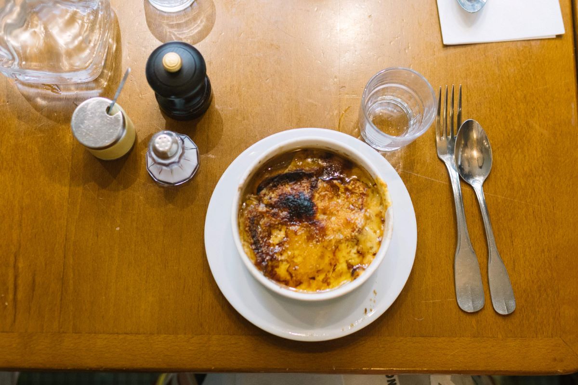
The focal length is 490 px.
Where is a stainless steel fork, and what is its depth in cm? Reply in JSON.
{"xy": [465, 246], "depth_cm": 43.1}
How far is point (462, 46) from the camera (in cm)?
47.1
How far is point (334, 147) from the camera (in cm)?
40.0
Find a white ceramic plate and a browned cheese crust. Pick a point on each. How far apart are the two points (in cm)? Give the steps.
White ceramic plate: pixel (308, 312), depth ≈ 40.6 cm
Browned cheese crust: pixel (312, 220), depth ≈ 40.5 cm
Difference in the image plane ≈ 7.6 cm
Depth difference = 40.6 − 40.5 = 0.1 cm
Total distance = √(difference in the image plane² + depth difference²) = √(7.6² + 0.1²) = 7.6 cm
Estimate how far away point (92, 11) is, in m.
0.465
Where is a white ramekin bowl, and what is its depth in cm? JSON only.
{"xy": [309, 145], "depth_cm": 40.4}
